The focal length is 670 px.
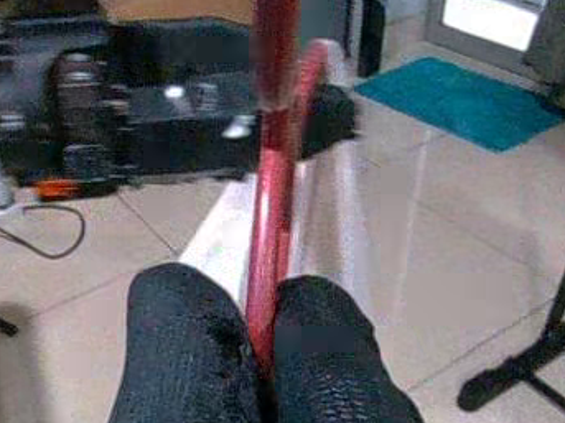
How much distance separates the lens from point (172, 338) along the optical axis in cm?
7.2

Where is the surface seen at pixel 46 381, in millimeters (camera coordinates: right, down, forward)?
(-422, 306, 1129)

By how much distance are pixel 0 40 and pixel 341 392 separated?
15.5 cm

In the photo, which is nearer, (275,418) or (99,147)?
(275,418)

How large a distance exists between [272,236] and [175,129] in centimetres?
10.1

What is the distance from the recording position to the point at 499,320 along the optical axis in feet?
3.887

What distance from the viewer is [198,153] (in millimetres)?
187

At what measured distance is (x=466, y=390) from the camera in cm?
104.0

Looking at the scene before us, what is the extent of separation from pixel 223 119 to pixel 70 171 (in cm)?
4.8

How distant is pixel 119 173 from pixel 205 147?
0.028 meters

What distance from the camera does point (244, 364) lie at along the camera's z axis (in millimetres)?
72

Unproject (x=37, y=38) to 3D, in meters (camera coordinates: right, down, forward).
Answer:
(-0.069, -0.048, 0.179)

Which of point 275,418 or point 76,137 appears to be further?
point 76,137

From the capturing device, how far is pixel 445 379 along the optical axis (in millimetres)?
1084

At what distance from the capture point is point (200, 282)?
0.087 meters

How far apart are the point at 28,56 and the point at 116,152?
0.117 ft

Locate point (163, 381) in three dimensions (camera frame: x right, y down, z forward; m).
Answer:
(-0.012, 0.017, 0.066)

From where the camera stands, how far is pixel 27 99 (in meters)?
0.178

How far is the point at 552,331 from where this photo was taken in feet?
3.580

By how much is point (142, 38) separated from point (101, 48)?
0.096 feet
